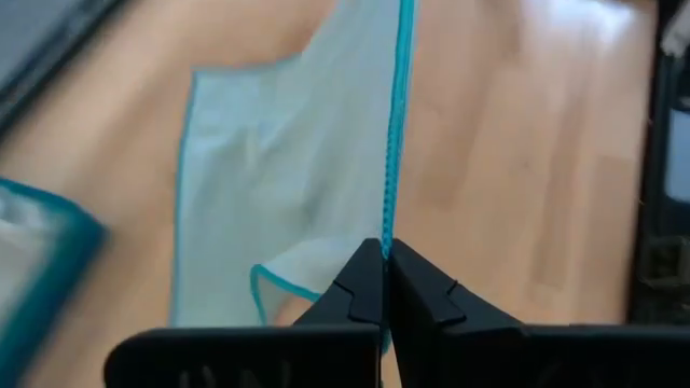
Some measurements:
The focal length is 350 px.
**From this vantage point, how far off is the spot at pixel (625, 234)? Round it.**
~38 centimeters

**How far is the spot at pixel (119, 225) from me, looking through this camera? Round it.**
~38 centimeters

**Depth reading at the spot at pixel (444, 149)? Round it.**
~42 centimeters

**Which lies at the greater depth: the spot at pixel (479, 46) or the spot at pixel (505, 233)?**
the spot at pixel (479, 46)

